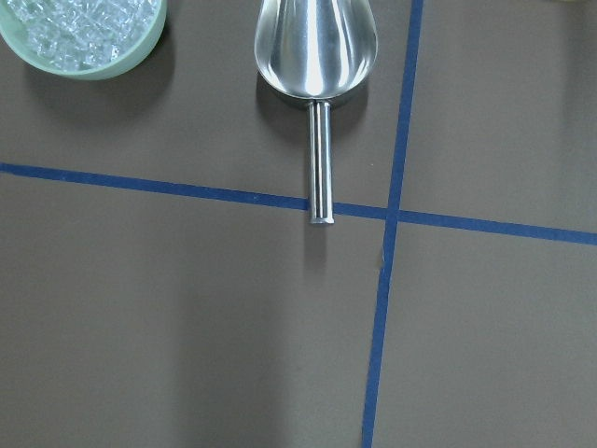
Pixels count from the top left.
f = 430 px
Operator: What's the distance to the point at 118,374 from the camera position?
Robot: 36.7 centimetres
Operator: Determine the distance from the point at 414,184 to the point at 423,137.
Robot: 4.1 centimetres
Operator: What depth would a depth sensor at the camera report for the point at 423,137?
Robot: 37.0 centimetres
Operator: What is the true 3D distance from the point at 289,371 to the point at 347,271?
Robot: 9.8 centimetres
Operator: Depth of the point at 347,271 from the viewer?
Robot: 36.6 centimetres
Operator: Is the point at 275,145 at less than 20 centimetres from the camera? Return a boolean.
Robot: False
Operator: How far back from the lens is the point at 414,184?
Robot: 36.8 centimetres
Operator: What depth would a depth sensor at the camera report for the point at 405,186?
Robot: 36.8 centimetres
